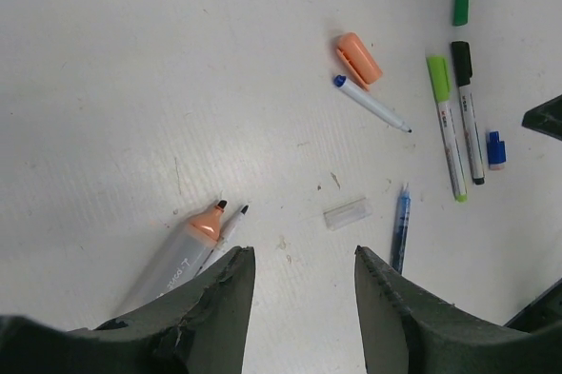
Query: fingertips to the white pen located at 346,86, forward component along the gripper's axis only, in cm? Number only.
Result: 17.8
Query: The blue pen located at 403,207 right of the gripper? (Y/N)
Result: Y
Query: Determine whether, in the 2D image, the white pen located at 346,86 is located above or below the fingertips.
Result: above
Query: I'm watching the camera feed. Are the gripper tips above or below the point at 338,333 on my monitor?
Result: above
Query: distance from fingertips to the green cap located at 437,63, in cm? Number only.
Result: 26.7
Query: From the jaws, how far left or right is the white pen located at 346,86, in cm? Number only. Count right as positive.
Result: 3.1
